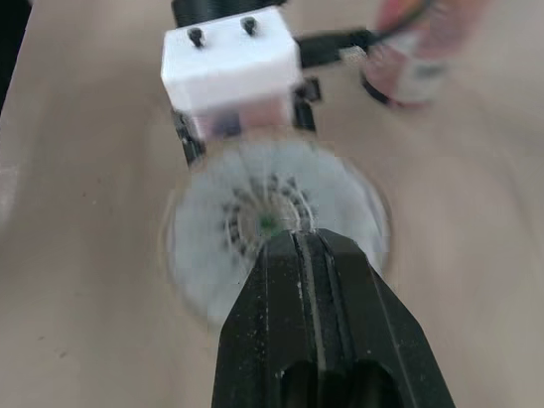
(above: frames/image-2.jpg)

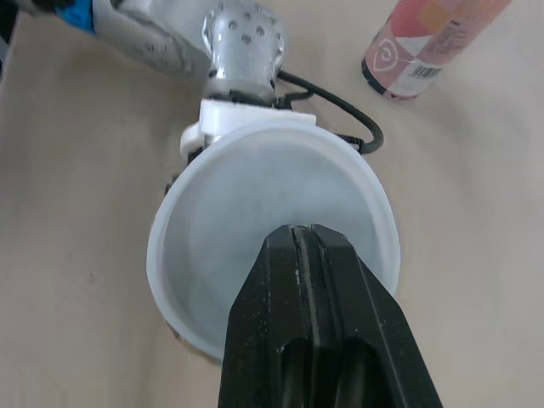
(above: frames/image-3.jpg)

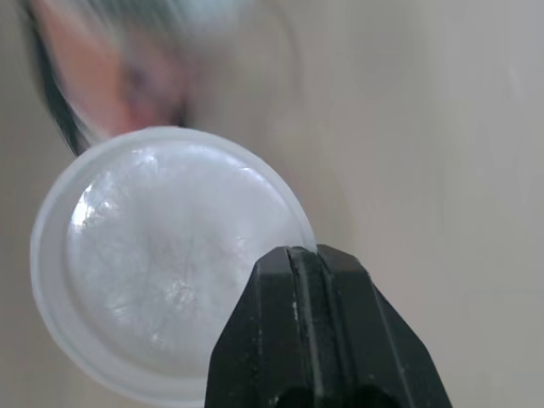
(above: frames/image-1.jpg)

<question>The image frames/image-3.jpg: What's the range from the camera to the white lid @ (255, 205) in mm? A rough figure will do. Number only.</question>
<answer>102</answer>
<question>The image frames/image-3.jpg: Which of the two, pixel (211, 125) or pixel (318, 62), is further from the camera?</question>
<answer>pixel (318, 62)</answer>
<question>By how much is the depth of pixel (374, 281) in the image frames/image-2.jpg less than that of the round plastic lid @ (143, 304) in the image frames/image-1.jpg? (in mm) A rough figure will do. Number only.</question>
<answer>45</answer>
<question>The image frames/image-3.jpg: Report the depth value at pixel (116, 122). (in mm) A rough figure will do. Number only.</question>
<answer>228</answer>
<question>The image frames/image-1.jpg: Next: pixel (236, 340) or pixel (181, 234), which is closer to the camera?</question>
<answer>pixel (236, 340)</answer>
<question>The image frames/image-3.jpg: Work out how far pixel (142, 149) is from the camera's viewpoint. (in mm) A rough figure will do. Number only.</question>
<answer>226</answer>
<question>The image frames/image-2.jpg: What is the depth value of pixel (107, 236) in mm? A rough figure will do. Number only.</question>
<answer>238</answer>
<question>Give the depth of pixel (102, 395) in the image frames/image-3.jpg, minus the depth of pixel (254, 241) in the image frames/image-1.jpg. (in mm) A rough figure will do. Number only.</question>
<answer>63</answer>
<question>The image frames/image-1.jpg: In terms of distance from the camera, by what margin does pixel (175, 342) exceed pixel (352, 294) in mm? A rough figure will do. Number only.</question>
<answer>45</answer>
